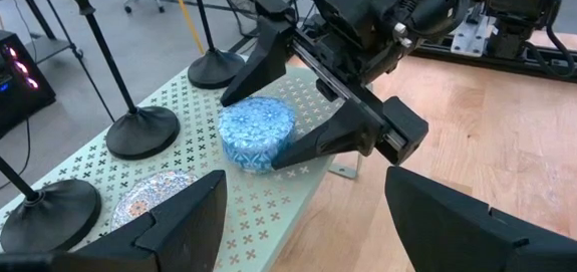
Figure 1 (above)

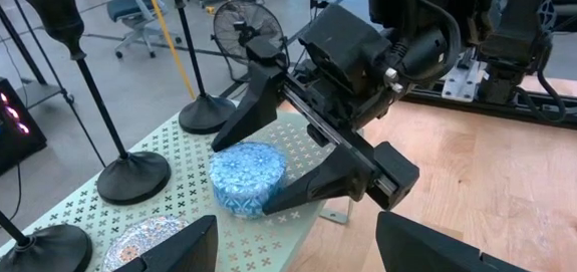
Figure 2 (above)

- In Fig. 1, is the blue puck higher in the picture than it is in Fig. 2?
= yes
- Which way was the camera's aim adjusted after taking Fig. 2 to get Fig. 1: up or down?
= down
